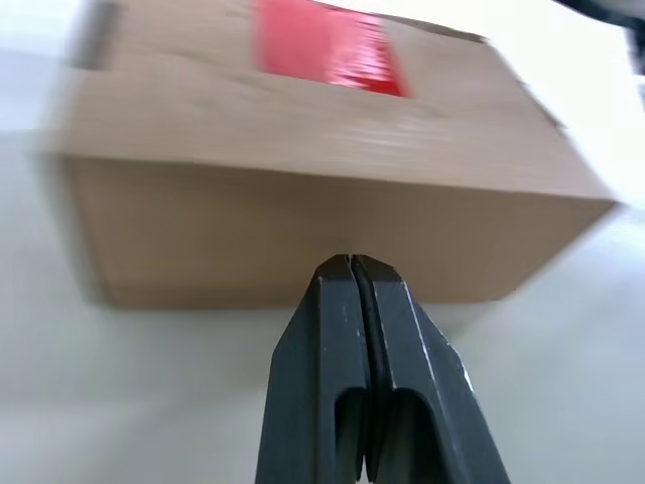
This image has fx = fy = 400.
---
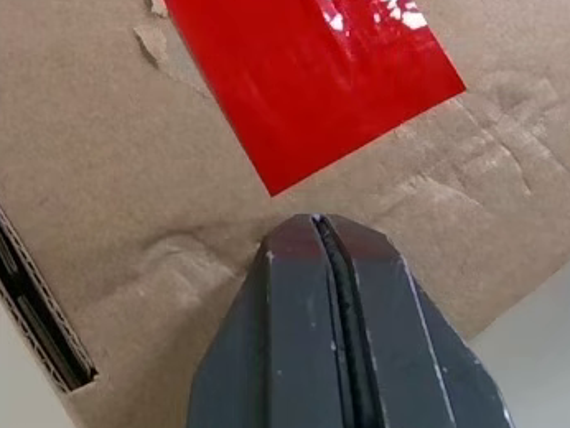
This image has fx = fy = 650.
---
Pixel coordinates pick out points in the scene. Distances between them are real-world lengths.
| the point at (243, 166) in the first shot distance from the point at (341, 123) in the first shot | 3.1 centimeters |
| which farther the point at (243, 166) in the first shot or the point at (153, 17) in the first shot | the point at (153, 17) in the first shot |
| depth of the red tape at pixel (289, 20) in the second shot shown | 10.6 centimeters |
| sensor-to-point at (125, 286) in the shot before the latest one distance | 10.3 centimeters |
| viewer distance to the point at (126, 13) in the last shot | 9.8 centimeters |
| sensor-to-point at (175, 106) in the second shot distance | 9.7 centimeters |
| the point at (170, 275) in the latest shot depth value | 9.1 centimeters |
